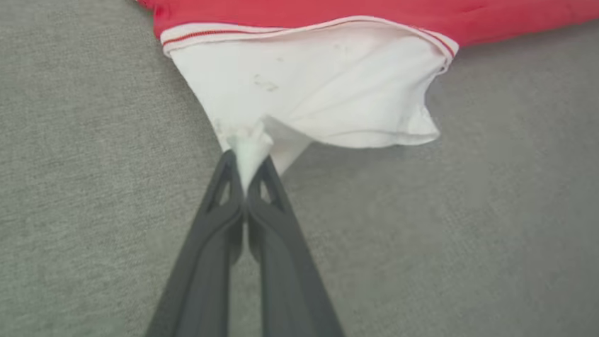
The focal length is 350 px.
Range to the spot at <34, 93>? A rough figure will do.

approx. 0.17 meters

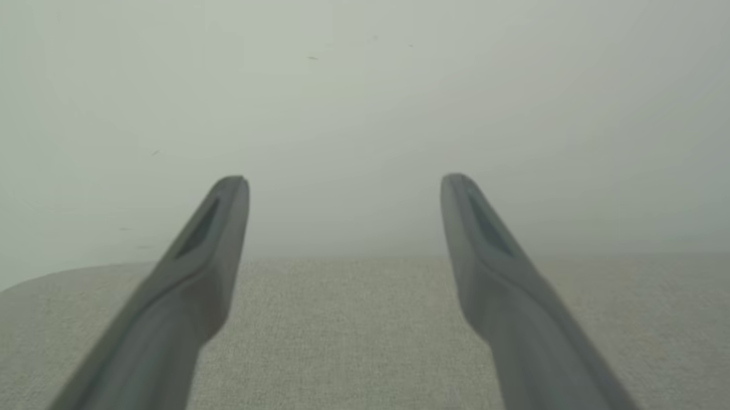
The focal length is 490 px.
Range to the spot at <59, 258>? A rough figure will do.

approx. 0.70 meters

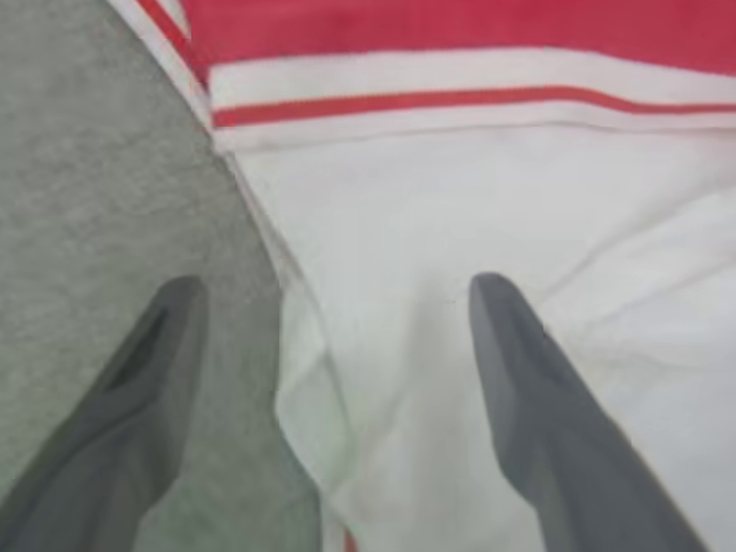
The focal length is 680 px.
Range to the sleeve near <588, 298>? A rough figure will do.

approx. 0.15 meters

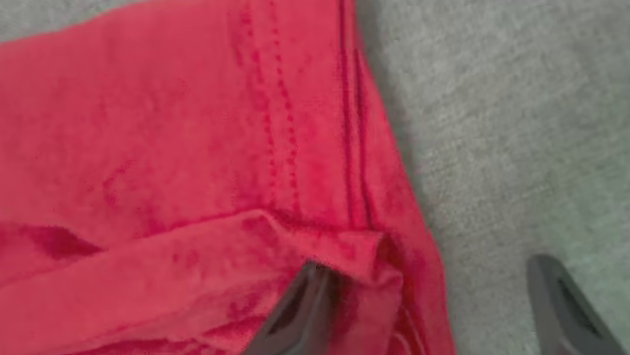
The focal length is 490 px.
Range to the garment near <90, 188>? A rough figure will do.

approx. 0.11 meters

